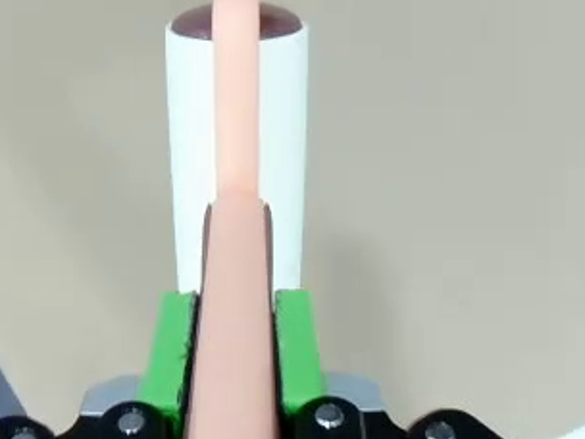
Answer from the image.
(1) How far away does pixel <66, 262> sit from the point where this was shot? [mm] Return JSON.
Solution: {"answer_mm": 473}
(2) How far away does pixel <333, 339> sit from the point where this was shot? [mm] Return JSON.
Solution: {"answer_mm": 491}
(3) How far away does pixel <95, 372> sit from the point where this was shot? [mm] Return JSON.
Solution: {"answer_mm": 497}
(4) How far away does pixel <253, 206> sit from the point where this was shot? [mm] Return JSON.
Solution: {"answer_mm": 183}
